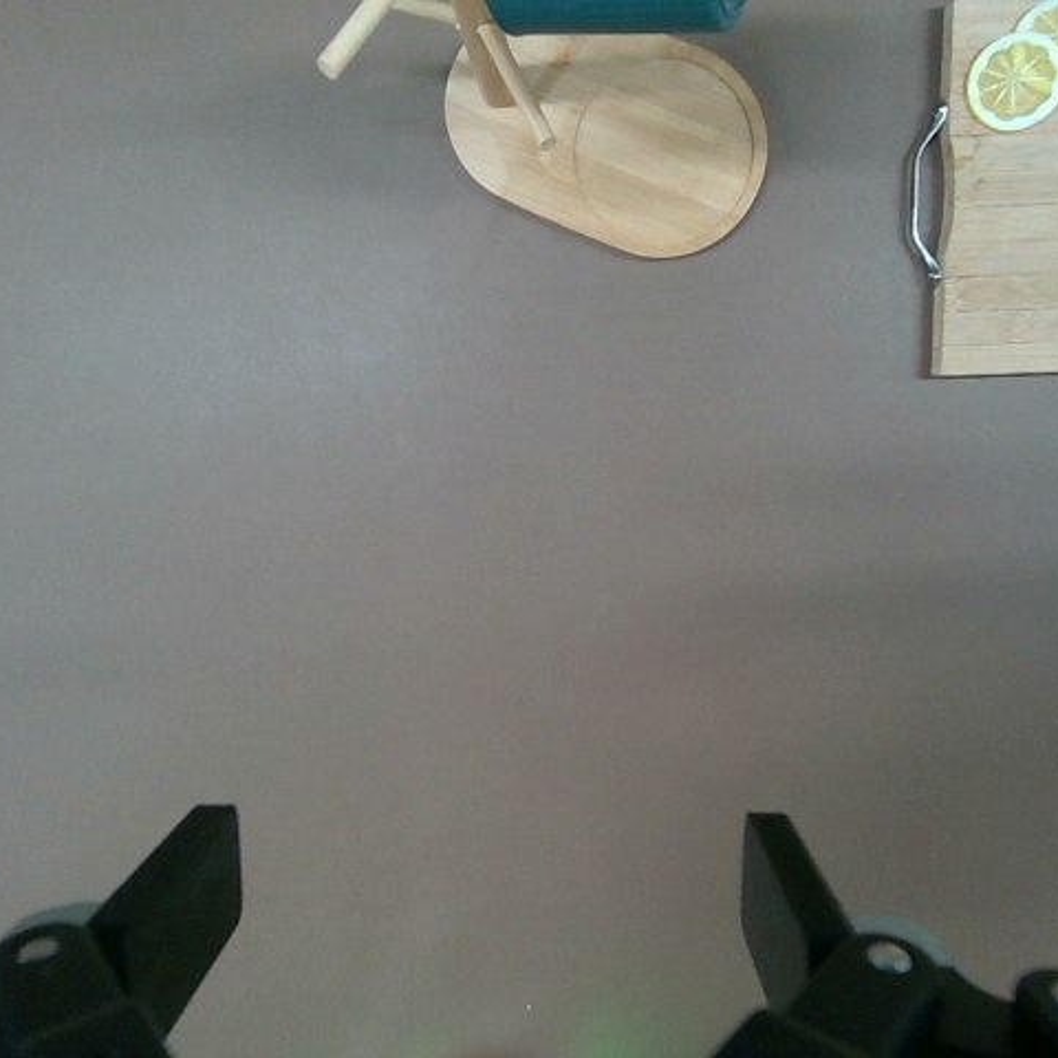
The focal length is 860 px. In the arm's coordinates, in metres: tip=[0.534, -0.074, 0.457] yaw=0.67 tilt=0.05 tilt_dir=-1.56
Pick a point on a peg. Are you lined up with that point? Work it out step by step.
Peg: pixel (501, 69)
Where the gripper would land: (553, 541)
Gap right in the picture ≈ -0.017 m
Gap up in the picture ≈ 0.265 m
Picture right, in the arm's axes = (cos(yaw), sin(yaw)) = (cos(0.67), sin(0.67)) = (0.784, 0.621)
Picture up, in the arm's axes = (-sin(yaw), cos(yaw)) = (-0.621, 0.784)
Move = gap right × picture right + gap up × picture up = -0.017 × (0.784, 0.621) + 0.265 × (-0.621, 0.784) = (-0.178, 0.197) m
Goal = tip + move = (0.534, -0.074) + (-0.178, 0.197) = (0.356, 0.123) m
Length of the move = √((-0.178)² + 0.197²) = 0.266 m
Lined up (within 0.02 m)? 0.266 ≥ 0.02, so no
